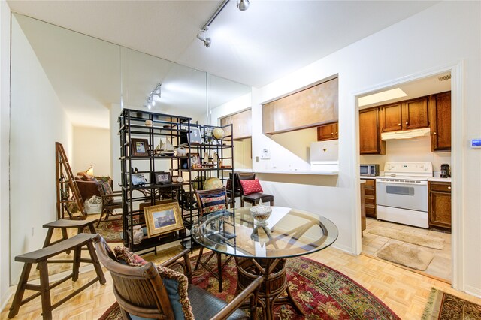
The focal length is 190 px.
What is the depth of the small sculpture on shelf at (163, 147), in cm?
257.6
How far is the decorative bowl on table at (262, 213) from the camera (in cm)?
181.8
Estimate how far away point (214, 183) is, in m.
2.936
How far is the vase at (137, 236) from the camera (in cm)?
233.0
